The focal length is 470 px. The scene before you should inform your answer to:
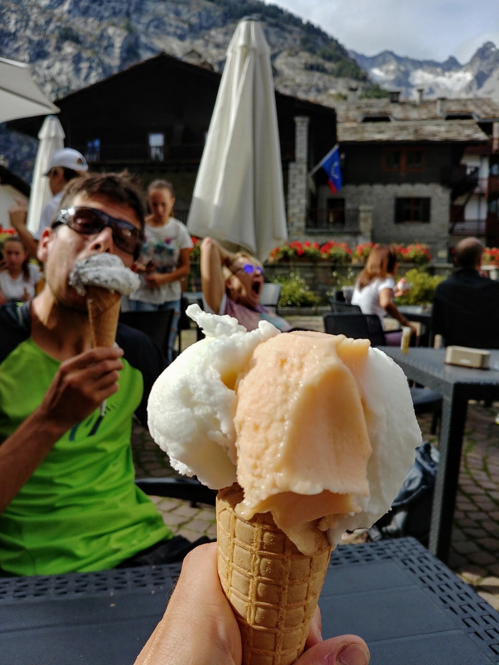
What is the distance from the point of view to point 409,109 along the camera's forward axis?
3409 centimetres

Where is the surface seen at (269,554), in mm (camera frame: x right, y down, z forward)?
(31, 351, 745)

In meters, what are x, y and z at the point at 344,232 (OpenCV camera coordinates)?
(4.88, -5.13, 24.08)

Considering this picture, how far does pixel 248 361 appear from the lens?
2.35 ft

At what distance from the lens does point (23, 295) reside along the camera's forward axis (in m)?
6.65

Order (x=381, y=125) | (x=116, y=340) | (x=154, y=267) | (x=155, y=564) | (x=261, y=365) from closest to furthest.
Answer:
(x=261, y=365)
(x=155, y=564)
(x=116, y=340)
(x=154, y=267)
(x=381, y=125)

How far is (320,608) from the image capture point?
0.98 meters

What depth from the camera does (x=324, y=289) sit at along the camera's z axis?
52.0 feet

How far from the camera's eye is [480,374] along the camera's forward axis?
2625mm

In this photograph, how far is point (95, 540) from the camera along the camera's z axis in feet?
4.69

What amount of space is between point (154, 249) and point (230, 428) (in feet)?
14.2

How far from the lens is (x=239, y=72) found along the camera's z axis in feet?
18.7

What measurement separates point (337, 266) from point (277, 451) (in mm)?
15717

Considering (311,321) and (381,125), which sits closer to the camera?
(311,321)

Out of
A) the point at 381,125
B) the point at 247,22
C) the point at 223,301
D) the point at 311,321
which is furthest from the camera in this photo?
the point at 381,125

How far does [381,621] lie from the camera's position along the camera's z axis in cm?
93

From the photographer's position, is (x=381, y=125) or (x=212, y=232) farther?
(x=381, y=125)

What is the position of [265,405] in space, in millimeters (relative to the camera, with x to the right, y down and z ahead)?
(22, 99, 643)

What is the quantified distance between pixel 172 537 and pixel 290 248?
14.8m

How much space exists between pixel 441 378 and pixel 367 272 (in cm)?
379

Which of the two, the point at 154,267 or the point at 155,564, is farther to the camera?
the point at 154,267

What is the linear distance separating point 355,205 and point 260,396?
30.2 meters

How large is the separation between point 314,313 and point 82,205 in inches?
481
